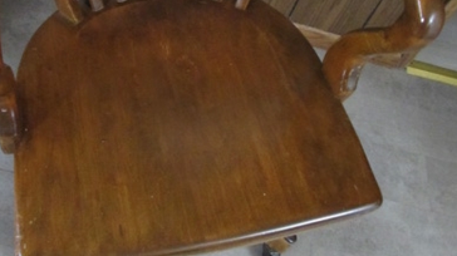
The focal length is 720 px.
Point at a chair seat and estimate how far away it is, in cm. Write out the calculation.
Pixel: (176, 134)
Endpoints: (15, 152), (347, 119)
Size in pixels = √((347 − 15)² + (152 − 119)²) = 334 px
Real size ≈ 48.6 cm
Depth = focal length × real size ÷ size in pixels = 720 × 48.6 ÷ 334 = 104.8 cm
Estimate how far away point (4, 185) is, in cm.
144.8
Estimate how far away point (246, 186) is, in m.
1.01
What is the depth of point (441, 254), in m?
1.52
